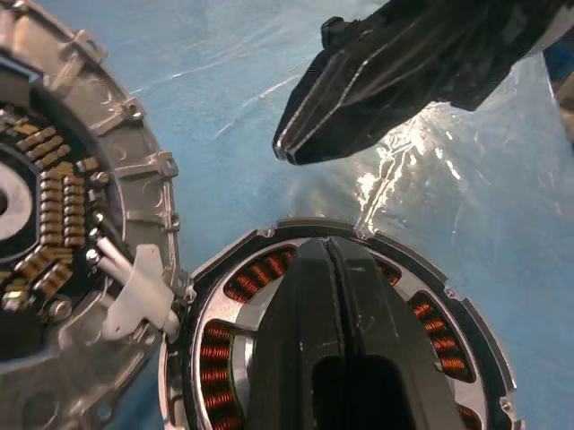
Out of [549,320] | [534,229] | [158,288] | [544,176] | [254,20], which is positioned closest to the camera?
[158,288]

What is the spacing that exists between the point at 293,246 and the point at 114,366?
65mm

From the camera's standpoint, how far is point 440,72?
104 mm

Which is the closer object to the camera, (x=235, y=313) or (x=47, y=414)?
(x=47, y=414)

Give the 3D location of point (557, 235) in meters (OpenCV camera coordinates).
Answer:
(0.153, 0.009, 0.198)

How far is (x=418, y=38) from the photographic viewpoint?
98mm

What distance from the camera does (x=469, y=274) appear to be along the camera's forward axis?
0.17 meters

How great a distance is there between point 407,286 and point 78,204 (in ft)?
0.33

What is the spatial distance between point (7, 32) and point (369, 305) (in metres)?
0.10

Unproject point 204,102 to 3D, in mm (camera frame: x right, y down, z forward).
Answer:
(-59, -82, 245)

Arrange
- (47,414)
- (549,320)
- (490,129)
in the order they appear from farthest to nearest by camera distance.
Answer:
(490,129) → (549,320) → (47,414)

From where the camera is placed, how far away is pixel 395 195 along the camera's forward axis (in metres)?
0.20

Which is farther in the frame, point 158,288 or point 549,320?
point 549,320

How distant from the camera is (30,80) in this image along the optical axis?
3.11 inches

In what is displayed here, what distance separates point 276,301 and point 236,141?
6.25 inches

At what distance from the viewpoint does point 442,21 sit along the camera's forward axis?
3.95 inches

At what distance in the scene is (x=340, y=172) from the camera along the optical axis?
0.684ft

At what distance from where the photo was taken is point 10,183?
77 mm

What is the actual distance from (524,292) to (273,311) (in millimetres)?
145

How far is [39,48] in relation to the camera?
80mm

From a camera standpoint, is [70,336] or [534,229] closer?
[70,336]

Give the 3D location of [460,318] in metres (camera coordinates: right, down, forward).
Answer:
(0.056, 0.033, 0.113)
